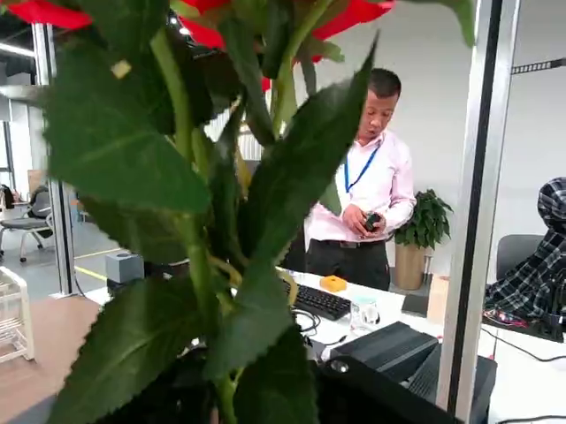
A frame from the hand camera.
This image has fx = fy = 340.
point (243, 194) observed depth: 8.5 cm
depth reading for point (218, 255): 8.5 cm
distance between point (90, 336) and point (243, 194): 4.6 cm
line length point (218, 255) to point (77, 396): 4.5 cm
